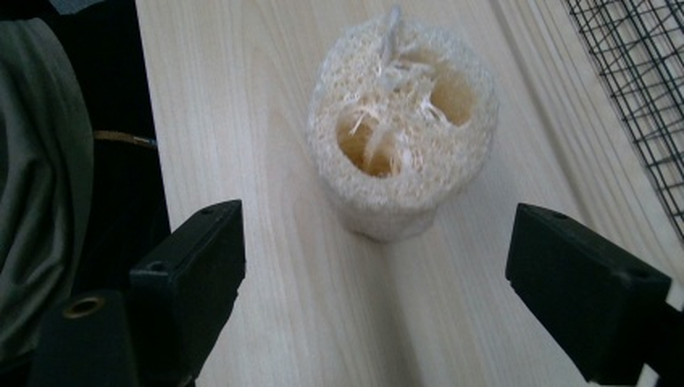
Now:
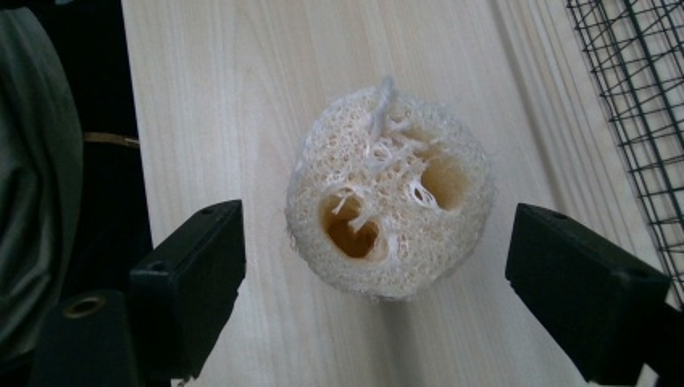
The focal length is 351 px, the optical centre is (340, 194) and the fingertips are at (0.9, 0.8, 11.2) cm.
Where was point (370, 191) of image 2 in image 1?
[384, 108]
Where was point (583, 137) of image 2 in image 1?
[577, 93]
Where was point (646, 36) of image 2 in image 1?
[636, 16]
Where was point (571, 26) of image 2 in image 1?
[566, 12]
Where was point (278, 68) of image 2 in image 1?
[284, 45]
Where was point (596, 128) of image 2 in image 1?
[588, 84]
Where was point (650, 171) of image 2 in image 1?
[649, 128]
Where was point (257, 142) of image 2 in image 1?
[267, 114]
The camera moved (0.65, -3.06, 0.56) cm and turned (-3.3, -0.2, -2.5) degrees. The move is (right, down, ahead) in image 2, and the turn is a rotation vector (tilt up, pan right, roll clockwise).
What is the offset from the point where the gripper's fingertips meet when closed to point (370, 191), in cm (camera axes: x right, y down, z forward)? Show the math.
Match in image 1: (384, 108)
Lens distortion: small
With the camera's turn undone = (384, 108) rotated by (3.3, 0.2, 2.5) degrees = (390, 88)
Parallax in y = 88 - 191 = -103 px
Pixels from centre = 88 - 194 = -106 px
Depth = (focal length * move down - pixels from centre * move ahead) / parallax = (351 * (-3.06) - (-106) * 0.56) / (-103) = (-1074.06 - (-59.36)) / (-103) = -1014.7 / (-103) = 9.9 cm
Right of the camera = (x - centre x) * depth / focal length = (370 - 340) * 9.9 / 351 = 0.8 cm
Down from the camera = (y - centre y) * depth / focal length = (191 - 194) * 9.9 / 351 = -0.1 cm
Offset = (right, down, depth) - fingertips = (0.8, -0.1, 9.9) - (0.9, 0.8, 11.2) = (-0.1, -0.9, -1.3) cm
Between the fingers? maybe
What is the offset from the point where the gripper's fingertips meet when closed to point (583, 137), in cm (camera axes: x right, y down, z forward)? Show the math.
Match in image 1: (577, 93)
Lens distortion: small
With the camera's turn undone = (577, 93) rotated by (3.3, 0.2, 2.5) degrees = (588, 81)
Parallax in y = 81 - 137 = -56 px
Pixels from centre = 81 - 194 = -113 px
Depth = (focal length * move down - pixels from centre * move ahead) / parallax = (351 * (-3.06) - (-113) * 0.56) / (-56) = (-1074.06 - (-63.28)) / (-56) = -1010.78 / (-56) = 18.0 cm
Right of the camera = (x - centre x) * depth / focal length = (583 - 340) * 18.0 / 351 = 12.5 cm
Down from the camera = (y - centre y) * depth / focal length = (137 - 194) * 18.0 / 351 = -2.9 cm
Offset = (right, down, depth) - fingertips = (12.5, -2.9, 18.0) - (0.9, 0.8, 11.2) = (11.6, -3.7, 6.8) cm
Between the fingers? no
